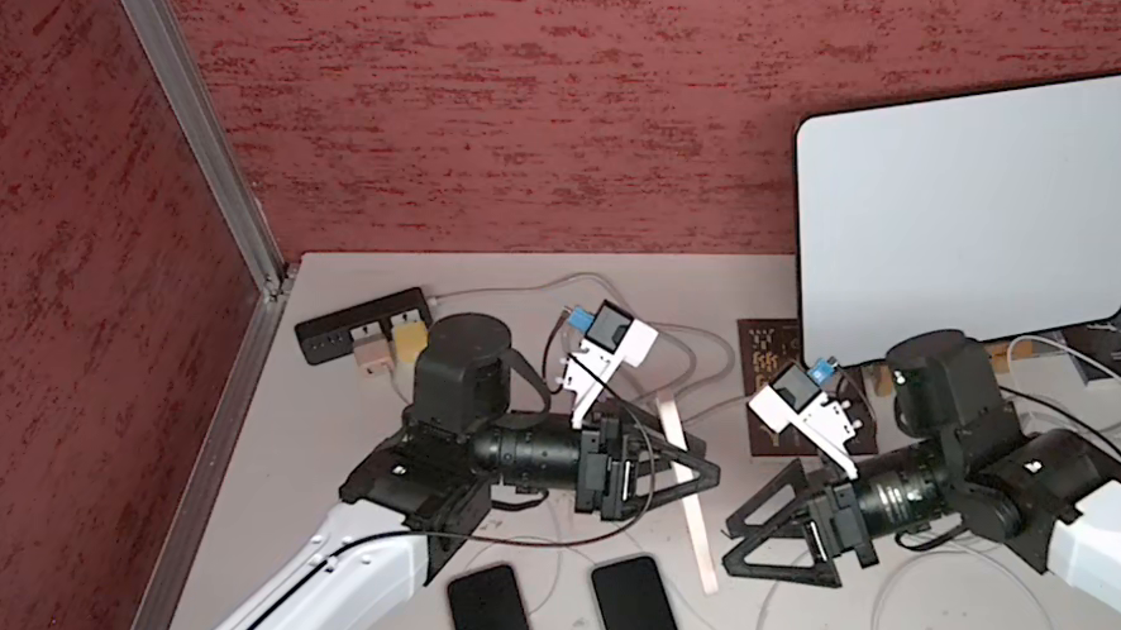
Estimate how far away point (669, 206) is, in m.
1.19
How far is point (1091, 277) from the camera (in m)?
1.14
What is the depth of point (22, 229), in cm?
79.0
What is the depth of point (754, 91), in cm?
105.9
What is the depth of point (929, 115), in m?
0.95
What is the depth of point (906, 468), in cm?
64.6
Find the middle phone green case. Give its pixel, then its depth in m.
(639, 617), 0.915 m
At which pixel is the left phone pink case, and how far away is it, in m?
(489, 614), 0.928 m
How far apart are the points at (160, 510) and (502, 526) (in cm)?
38.9
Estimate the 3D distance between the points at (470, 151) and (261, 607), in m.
0.74
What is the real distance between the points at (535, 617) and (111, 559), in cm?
43.5
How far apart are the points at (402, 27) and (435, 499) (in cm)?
62.2
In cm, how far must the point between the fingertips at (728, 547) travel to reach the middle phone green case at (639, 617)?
27.2
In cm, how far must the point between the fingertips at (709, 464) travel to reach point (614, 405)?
8.7
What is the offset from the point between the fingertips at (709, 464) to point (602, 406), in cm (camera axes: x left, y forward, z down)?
8.1, 0.7, -4.4
